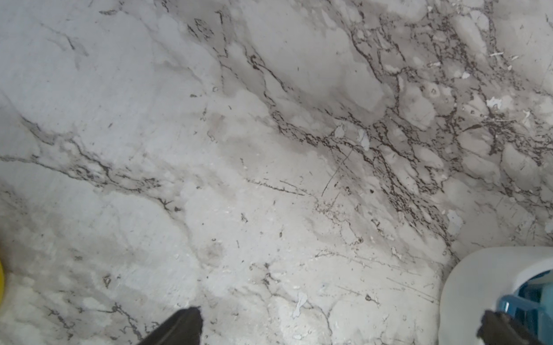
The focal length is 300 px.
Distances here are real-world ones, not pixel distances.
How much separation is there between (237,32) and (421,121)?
0.138 metres

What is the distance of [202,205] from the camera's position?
0.678ft

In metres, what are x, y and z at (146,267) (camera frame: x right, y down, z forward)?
(-0.077, 0.054, 0.210)

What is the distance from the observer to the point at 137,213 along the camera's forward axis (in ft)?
0.685

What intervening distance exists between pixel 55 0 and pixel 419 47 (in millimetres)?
230

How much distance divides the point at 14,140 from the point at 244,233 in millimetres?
141

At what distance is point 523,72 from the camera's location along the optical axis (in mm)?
191

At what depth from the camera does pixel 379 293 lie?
0.205m

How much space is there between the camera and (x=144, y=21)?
0.663 feet

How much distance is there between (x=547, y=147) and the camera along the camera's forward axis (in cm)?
19.3

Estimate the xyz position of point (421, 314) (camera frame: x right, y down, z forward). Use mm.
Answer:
(106, 97, 204)

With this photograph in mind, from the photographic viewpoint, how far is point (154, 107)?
20.5cm

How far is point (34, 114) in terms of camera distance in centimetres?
20.8

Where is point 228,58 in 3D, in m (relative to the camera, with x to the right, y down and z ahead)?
(-0.029, -0.069, 0.201)

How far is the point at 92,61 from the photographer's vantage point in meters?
0.205

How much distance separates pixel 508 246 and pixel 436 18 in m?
0.170

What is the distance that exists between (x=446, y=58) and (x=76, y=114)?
0.244 meters

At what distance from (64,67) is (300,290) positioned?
0.637ft
